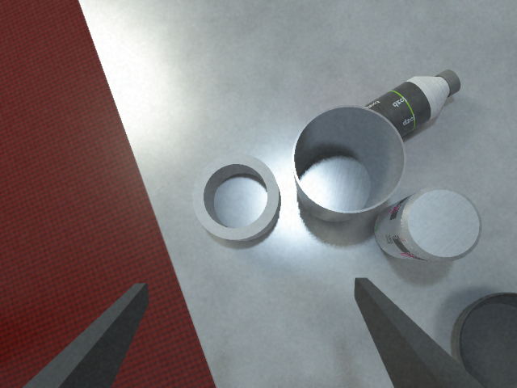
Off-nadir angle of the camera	12°
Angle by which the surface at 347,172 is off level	0°
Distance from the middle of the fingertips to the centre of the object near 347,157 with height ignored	4.7 inches
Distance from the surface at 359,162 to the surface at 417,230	6.0 inches
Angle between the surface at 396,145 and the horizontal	90°
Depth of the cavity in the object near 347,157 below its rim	5.1 inches
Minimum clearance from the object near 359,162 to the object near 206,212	0.8 inches
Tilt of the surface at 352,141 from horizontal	88°
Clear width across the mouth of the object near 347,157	3.8 inches
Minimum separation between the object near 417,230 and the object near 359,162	0.6 inches
